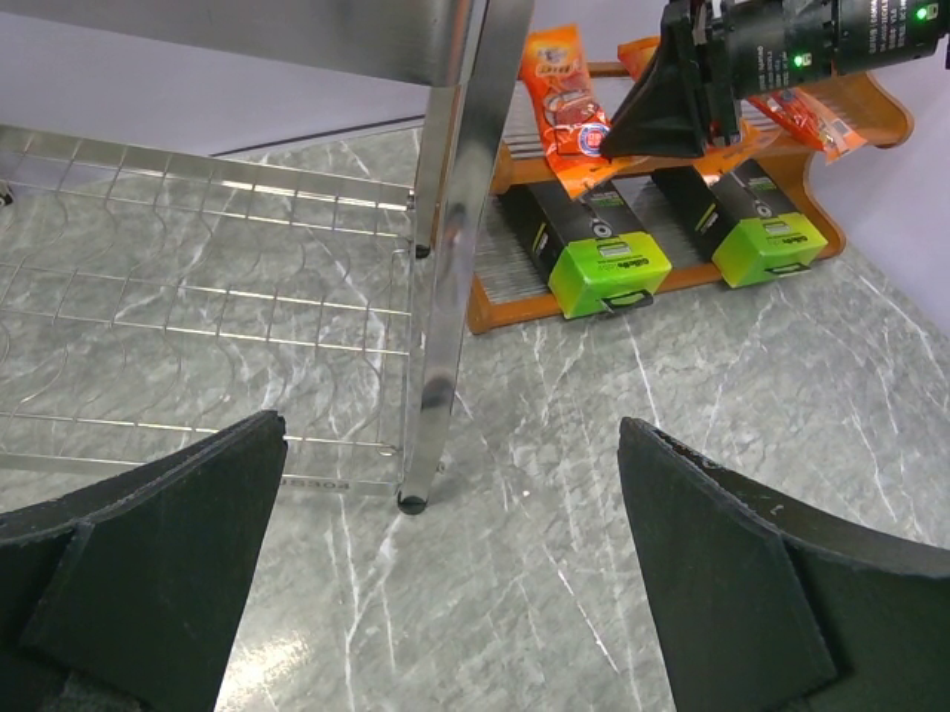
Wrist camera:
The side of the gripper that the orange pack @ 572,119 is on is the right.
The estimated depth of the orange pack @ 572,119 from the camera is 442 millimetres.
